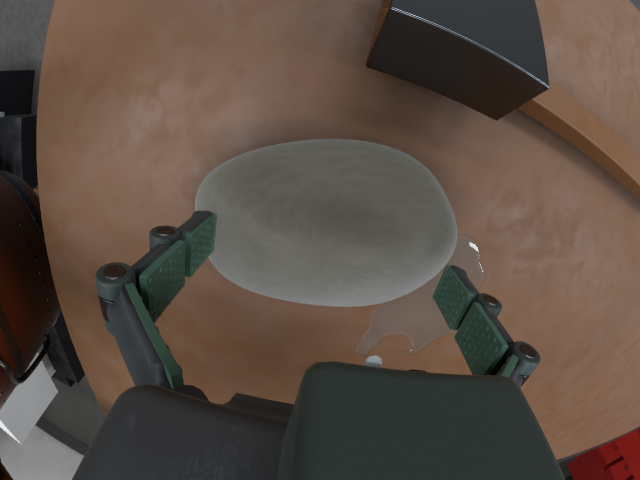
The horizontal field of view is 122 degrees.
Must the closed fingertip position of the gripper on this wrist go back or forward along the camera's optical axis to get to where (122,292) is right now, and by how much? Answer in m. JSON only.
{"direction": "back", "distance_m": 0.087}

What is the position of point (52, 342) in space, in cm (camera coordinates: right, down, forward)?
(-153.9, 59.0, 116.6)

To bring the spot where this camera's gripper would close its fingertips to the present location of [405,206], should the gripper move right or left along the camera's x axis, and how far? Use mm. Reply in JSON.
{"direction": "right", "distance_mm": 51}

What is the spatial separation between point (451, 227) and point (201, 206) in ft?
0.631

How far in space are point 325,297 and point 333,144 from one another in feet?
0.413

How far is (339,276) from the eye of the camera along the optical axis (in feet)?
0.737

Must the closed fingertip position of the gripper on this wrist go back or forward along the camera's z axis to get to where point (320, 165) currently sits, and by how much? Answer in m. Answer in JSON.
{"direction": "forward", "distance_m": 0.021}

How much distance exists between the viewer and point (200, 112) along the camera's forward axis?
22.3cm

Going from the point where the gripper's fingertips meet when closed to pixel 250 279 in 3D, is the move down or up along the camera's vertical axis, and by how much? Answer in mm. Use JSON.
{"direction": "down", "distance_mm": 23}

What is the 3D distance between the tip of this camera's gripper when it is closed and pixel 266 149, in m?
0.089

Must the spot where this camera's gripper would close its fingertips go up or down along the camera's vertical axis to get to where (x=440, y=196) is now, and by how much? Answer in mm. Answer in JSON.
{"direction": "up", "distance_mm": 41}

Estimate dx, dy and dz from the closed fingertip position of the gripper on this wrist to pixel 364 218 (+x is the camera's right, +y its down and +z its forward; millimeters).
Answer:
(23, -25, 26)

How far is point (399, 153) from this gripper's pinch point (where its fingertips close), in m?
0.087

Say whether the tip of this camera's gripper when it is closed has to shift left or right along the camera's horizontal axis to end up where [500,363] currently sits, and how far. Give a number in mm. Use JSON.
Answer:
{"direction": "right", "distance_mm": 73}

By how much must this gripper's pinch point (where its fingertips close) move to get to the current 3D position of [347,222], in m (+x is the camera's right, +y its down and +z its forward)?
(0.012, -0.022, 0.028)

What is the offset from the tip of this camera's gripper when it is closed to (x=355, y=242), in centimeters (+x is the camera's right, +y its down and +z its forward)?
(1.8, -0.9, 3.3)

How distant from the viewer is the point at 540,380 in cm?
35.2

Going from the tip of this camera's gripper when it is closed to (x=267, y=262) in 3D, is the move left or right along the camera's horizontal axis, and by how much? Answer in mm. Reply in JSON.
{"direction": "left", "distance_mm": 47}

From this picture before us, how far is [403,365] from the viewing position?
328mm

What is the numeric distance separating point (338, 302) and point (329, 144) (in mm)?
137
